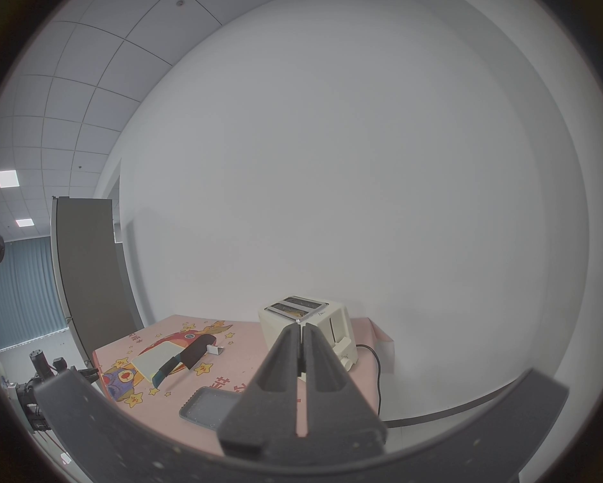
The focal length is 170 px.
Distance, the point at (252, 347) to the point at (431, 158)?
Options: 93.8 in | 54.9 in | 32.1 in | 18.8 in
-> 32.1 in
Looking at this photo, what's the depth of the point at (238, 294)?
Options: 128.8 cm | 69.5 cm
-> 69.5 cm
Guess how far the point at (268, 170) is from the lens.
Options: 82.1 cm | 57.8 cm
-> 57.8 cm
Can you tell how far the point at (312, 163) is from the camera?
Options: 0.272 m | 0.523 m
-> 0.523 m
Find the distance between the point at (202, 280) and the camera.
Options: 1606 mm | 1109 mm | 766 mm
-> 766 mm
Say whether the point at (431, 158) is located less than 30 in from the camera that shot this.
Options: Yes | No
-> Yes
